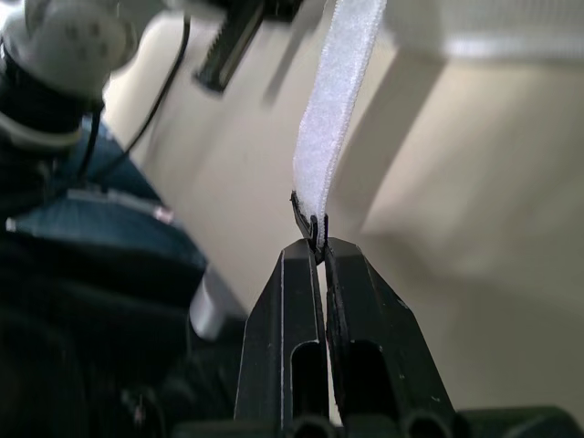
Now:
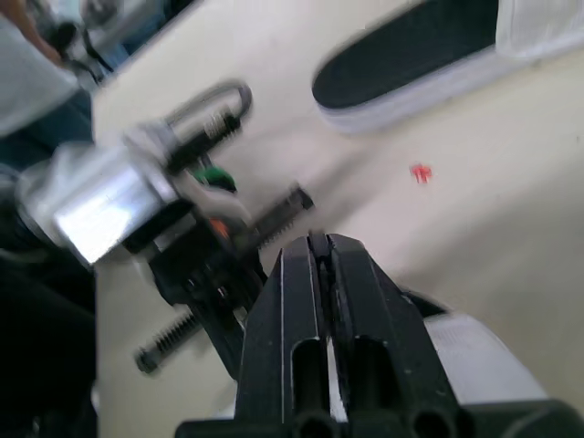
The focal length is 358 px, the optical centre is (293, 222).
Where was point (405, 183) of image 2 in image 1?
out of view
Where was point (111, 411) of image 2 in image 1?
[217, 243]
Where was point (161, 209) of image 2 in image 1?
out of view
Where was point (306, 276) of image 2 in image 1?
on the gripper
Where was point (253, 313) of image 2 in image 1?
on the gripper
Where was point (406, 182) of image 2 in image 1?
out of view
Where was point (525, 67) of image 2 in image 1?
out of view
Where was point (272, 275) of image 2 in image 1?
on the gripper
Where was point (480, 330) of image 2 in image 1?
moved
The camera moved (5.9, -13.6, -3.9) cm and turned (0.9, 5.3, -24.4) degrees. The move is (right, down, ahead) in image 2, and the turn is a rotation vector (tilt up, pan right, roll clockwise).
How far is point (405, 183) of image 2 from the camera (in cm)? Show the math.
In image 1: out of view, so can't triangulate
Estimated depth ≈ 22.3 cm
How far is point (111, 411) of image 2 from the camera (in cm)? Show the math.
In image 1: (217, 243)
Lens distortion: small
With the camera's turn undone = (217, 243) rotated by (-0.9, -5.3, 24.4) degrees = (179, 208)
Parallax in y = 208 − 411 = -203 px
Pixels from centre = 208 − 222 = -14 px
Depth = (focal length × move down − pixels from centre × move ahead) ÷ parallax = (358 × (-13.6) − (-14) × (-3.9)) ÷ (-203) = (-4868.8 − 54.6) ÷ (-203) = -4923.4 ÷ (-203) = 24.3 cm
